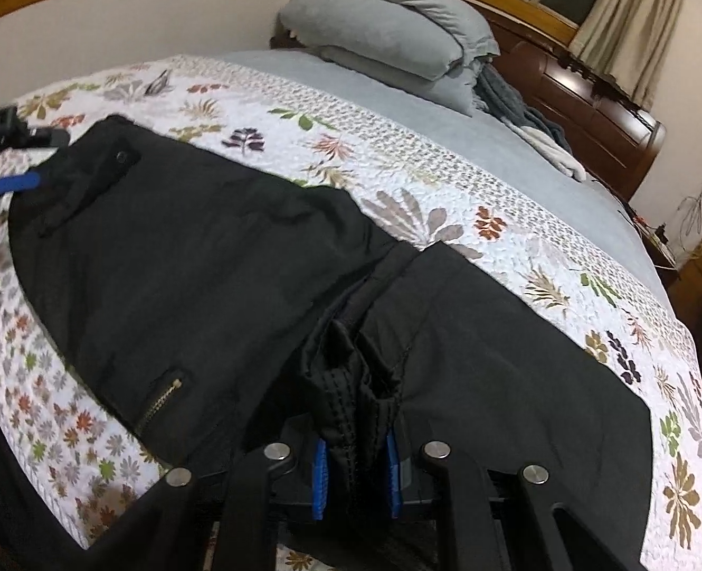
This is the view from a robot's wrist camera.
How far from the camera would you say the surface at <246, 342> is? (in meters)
0.183 m
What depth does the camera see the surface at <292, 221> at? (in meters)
0.263 m
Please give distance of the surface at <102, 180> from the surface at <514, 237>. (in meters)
0.522 m
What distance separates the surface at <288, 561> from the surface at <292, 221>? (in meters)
0.242 m
